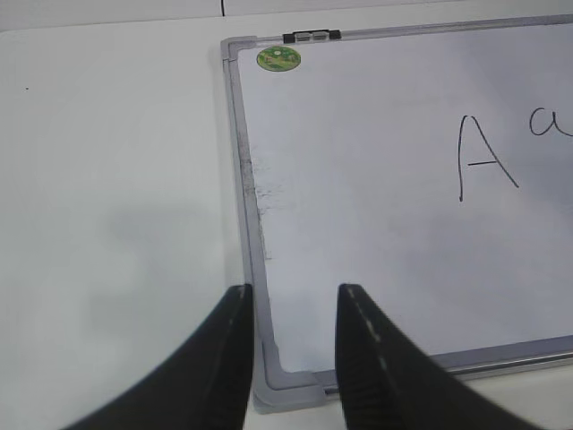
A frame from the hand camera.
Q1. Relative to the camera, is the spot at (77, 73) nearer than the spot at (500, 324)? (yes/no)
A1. No.

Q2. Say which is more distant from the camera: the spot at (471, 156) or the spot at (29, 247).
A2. The spot at (471, 156).

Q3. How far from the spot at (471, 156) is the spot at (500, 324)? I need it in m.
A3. 0.176 m.

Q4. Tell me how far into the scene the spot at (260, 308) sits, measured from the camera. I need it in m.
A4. 0.335 m.

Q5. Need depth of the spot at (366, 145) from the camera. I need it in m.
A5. 0.446 m.

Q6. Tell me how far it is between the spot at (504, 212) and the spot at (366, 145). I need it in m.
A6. 0.141 m.

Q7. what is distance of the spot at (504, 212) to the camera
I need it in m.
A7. 0.393 m.

